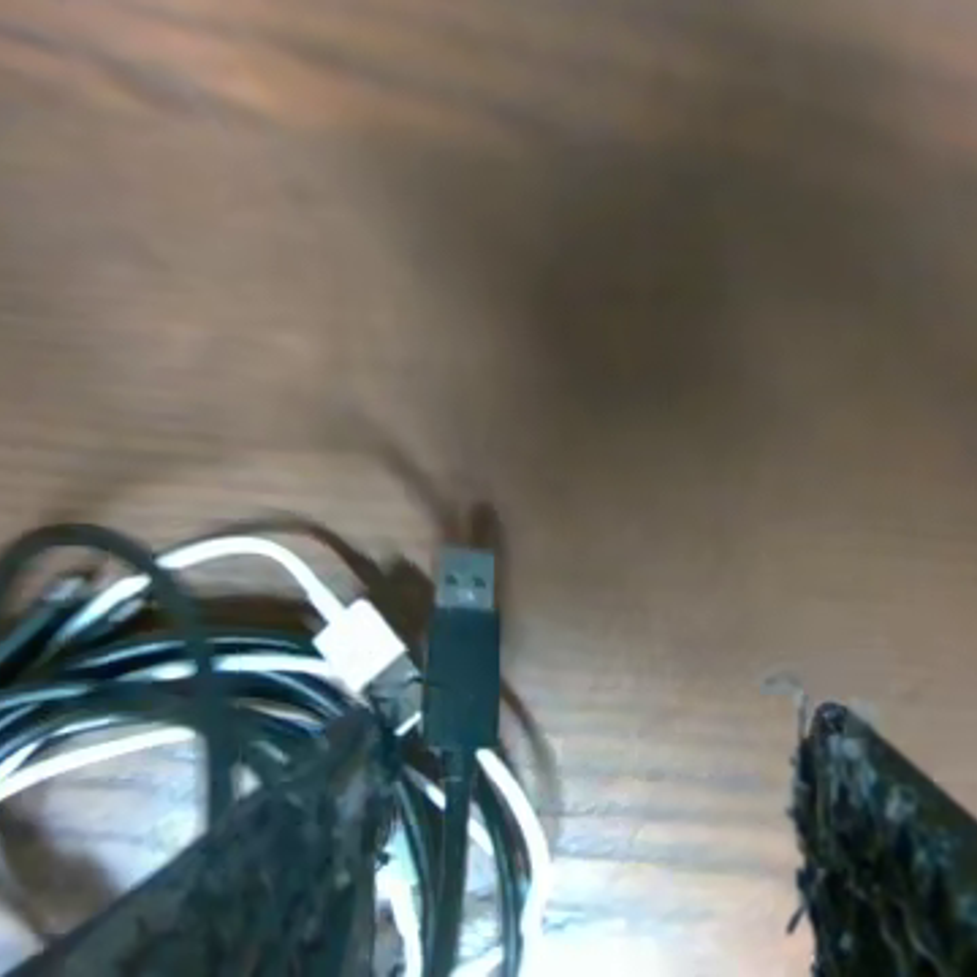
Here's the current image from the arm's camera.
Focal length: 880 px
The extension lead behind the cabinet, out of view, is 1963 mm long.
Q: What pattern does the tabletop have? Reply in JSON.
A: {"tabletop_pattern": "wood grain"}
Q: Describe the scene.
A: A bundle of black and white cables with USB connectors lies on a brown wooden surface. Two dark, ragged gripper fingers reach in from the bottom of the view, and a soft shadow falls across the upper part of the surface.
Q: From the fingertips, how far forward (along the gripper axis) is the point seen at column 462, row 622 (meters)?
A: about 0.081 meters
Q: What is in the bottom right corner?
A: It is a dark, worn gripper finger with a frayed surface.
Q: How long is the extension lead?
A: The extension lead is 1963 mm long.
